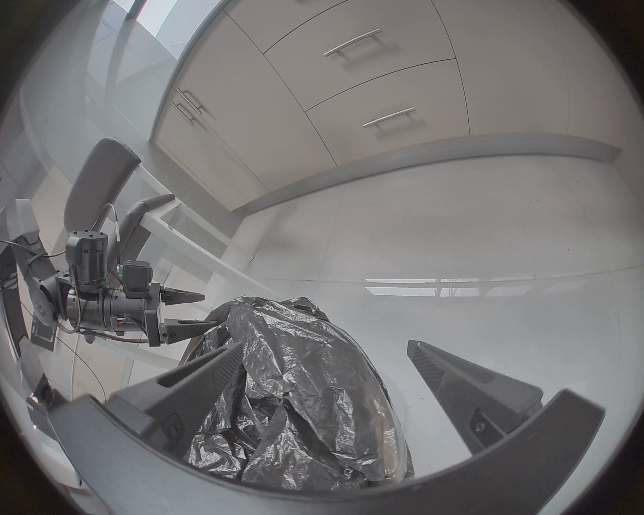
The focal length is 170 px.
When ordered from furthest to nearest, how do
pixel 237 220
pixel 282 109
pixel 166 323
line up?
pixel 237 220, pixel 282 109, pixel 166 323

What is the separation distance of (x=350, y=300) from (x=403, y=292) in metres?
0.128

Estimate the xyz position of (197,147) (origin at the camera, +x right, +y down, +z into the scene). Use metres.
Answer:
(-0.587, -0.526, 0.626)

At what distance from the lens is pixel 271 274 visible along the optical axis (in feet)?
2.120

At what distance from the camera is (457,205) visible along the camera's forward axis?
15.26 inches

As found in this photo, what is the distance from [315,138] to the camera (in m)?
0.522

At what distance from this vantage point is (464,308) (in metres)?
0.271

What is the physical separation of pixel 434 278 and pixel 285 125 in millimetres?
638

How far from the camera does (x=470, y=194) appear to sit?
37.6 centimetres

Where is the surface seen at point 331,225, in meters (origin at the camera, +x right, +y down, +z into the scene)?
(0.038, -0.114, 0.612)

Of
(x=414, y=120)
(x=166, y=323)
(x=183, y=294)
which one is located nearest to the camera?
(x=166, y=323)

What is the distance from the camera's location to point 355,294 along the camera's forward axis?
421mm

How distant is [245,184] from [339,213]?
53.1cm

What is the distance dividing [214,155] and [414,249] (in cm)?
90.8

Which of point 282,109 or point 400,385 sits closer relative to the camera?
point 400,385

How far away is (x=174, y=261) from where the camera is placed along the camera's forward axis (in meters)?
0.758

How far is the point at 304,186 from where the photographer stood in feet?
2.657

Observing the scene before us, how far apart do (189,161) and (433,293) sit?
3.861ft

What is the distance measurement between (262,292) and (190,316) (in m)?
0.775

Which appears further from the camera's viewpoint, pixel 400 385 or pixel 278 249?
pixel 278 249

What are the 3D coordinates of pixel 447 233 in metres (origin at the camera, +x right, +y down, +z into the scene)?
(0.311, -0.061, 0.367)

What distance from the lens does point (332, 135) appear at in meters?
0.500

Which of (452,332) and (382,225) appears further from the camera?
(382,225)
